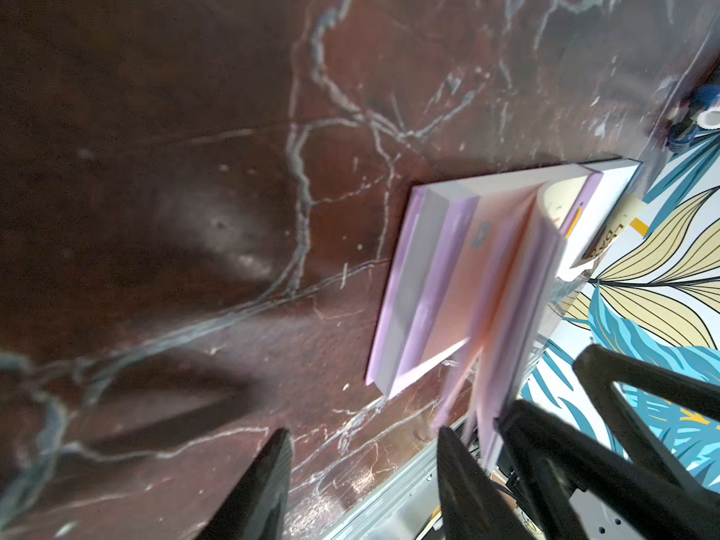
estimated depth of the spot at pixel (227,72) = 0.051m.
depth to the spot at pixel (619,142) = 0.234m.
nearer of the spot at pixel (377,159) and the spot at pixel (34,303) = The spot at pixel (34,303).
the spot at pixel (150,431) compared to the spot at pixel (655,333), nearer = The spot at pixel (150,431).
depth to the spot at pixel (453,91) = 0.088m.
the spot at pixel (150,431) to the spot at pixel (453,91) straight line = 0.120m.
distance between the spot at pixel (377,159) and the spot at pixel (34,303) = 0.074m.
